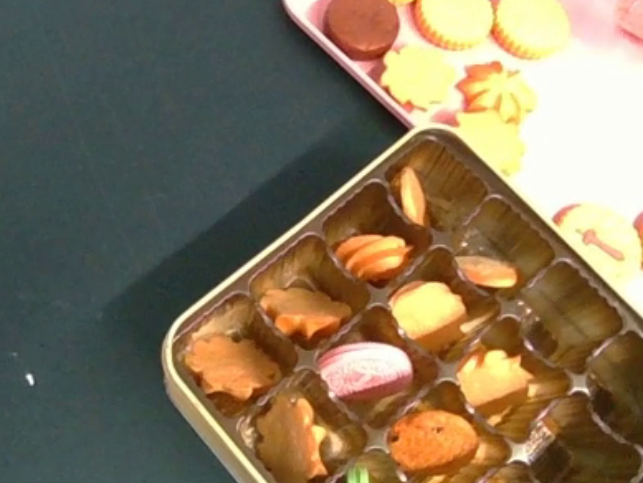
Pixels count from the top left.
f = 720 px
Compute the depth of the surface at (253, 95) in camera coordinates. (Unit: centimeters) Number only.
40.4
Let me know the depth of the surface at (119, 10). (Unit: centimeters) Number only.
40.6
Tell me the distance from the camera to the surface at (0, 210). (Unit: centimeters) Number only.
35.5
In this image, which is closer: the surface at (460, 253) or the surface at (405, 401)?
surface at (405, 401)
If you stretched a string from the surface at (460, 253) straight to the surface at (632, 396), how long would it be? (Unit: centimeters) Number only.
10.6
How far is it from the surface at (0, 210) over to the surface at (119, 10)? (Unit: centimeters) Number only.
13.8
